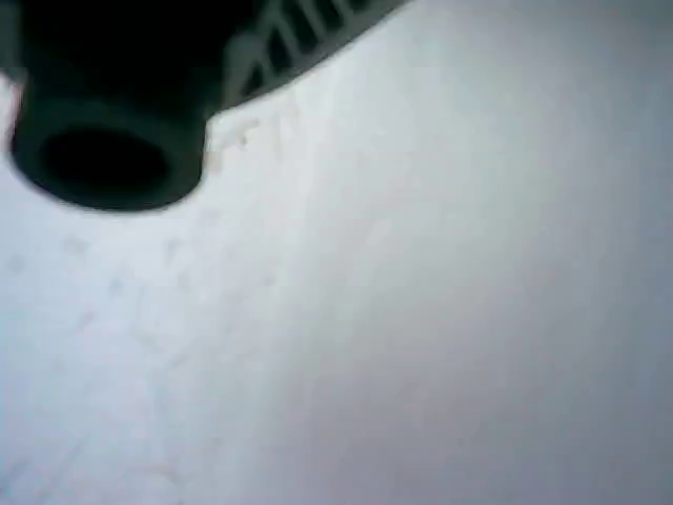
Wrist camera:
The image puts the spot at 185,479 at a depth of 9.3 in.
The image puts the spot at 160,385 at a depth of 9.3 in.
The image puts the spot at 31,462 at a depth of 9.0 in.
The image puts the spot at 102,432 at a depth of 9.2 in.
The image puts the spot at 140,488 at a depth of 9.2 in.
